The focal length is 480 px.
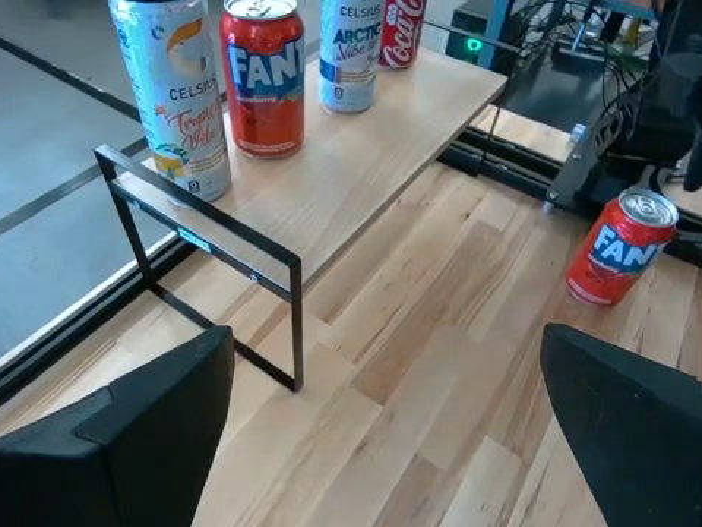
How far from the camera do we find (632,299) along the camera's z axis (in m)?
0.541

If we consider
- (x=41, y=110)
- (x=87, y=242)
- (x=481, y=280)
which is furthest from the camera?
(x=41, y=110)

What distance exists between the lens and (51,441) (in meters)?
0.059

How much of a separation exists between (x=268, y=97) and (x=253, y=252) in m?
0.126

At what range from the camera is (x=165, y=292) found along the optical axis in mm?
502

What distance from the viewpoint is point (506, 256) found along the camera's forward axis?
57.3 cm

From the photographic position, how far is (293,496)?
37.8 centimetres

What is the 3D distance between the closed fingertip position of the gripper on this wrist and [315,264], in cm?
24.2

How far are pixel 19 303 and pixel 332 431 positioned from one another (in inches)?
61.30

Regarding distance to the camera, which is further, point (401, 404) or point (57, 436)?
point (401, 404)

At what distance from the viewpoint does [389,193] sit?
407 millimetres

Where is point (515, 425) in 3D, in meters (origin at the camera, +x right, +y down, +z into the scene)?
(0.150, 0.147, 0.430)

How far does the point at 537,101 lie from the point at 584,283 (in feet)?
5.129

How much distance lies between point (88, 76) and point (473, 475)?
109.80 inches

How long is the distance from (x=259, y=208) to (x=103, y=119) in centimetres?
226.9

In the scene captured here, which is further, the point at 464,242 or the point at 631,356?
the point at 464,242

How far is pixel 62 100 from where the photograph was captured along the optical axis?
233.8cm

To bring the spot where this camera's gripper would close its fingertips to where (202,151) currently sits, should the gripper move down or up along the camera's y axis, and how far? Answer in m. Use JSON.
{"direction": "up", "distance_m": 0.102}

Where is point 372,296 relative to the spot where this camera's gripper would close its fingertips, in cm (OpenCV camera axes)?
(1.4, 1.6, 41.1)

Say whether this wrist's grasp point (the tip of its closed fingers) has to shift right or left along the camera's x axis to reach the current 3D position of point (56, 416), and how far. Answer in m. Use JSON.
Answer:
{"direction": "left", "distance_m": 0.051}

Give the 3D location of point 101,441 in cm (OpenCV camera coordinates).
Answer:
(-3.2, 2.3, 6.0)

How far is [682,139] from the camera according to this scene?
507mm

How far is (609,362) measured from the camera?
8.3cm

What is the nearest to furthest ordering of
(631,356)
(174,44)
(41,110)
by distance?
1. (631,356)
2. (174,44)
3. (41,110)

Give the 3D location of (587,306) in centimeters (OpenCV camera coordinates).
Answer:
(26.4, 4.8, 52.8)

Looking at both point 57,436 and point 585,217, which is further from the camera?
point 585,217

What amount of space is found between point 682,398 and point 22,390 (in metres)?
0.503
